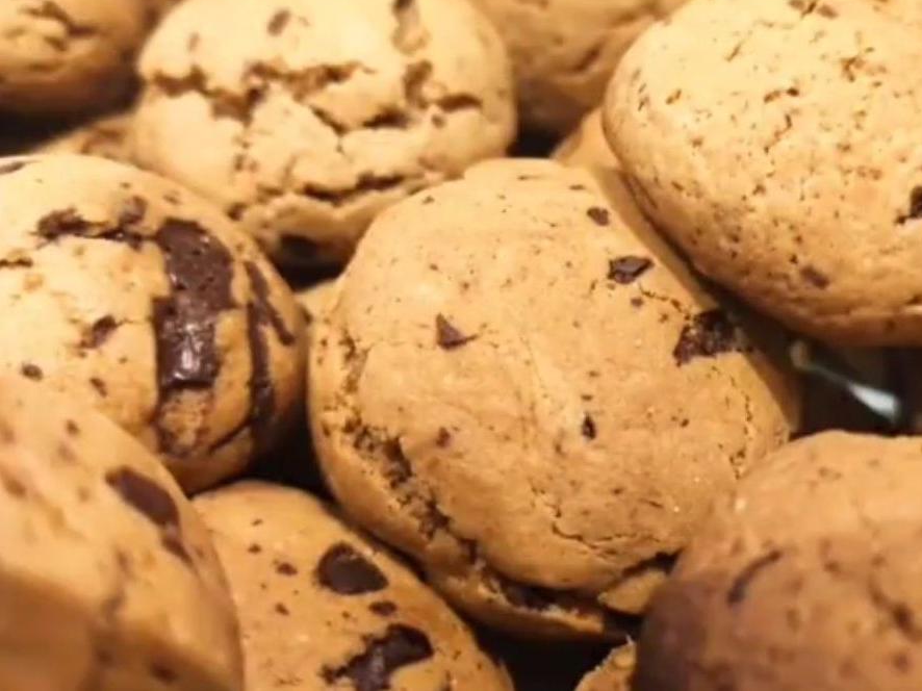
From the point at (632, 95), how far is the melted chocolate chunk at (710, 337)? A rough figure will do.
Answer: 29 mm
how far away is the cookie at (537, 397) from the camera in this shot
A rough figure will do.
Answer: 272 mm
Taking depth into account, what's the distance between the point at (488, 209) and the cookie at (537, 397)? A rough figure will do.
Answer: 26 mm
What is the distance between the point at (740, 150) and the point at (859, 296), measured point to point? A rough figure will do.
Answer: 20 mm
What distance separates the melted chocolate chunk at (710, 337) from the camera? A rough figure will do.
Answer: 282 mm
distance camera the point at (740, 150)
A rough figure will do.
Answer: 270 mm
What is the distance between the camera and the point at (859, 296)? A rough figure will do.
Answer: 270 mm
